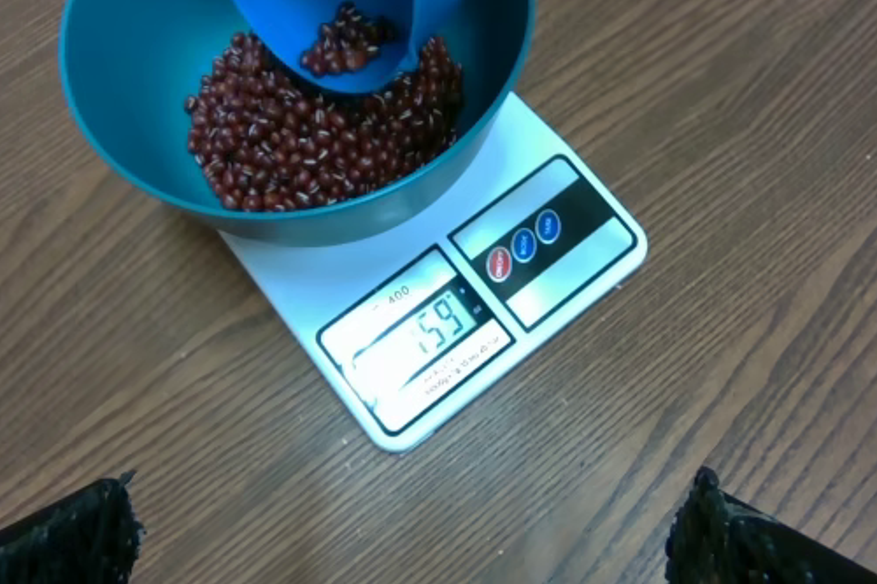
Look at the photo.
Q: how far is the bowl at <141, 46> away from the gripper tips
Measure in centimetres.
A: 23 centimetres
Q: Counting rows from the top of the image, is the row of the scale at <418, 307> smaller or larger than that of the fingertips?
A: smaller
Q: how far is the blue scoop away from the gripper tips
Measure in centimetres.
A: 22 centimetres
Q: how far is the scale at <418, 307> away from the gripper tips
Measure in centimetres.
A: 16 centimetres
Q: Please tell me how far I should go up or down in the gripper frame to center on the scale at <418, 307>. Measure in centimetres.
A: down: 4 centimetres
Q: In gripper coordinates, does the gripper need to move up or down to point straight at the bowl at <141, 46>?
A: up
